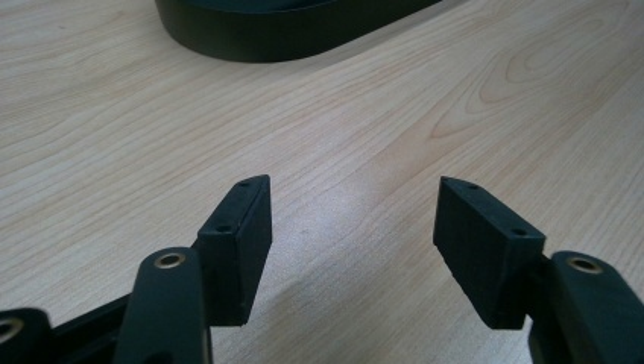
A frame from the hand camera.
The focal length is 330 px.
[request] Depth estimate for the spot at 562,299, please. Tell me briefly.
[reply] Roughly 5.7 cm from the viewpoint.
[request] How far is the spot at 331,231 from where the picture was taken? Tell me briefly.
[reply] Roughly 13.5 cm.
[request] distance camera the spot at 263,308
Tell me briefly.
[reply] Maybe 11.6 cm.
